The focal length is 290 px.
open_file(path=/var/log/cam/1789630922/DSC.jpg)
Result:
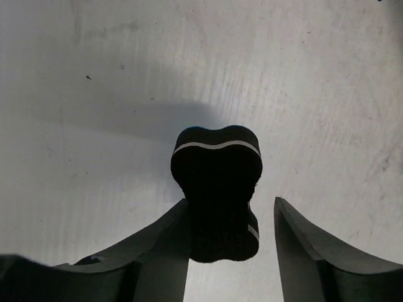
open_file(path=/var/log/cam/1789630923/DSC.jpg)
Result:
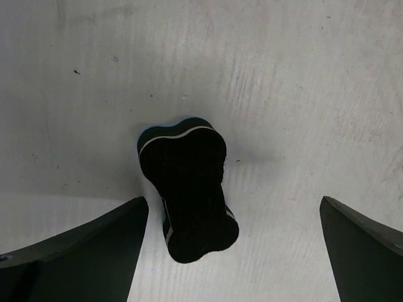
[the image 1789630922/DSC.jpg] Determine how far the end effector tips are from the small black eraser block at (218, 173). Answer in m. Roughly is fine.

The small black eraser block at (218, 173) is 0.03 metres away.

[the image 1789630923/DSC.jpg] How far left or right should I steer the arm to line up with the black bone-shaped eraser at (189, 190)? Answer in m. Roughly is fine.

Around 0.02 metres left.

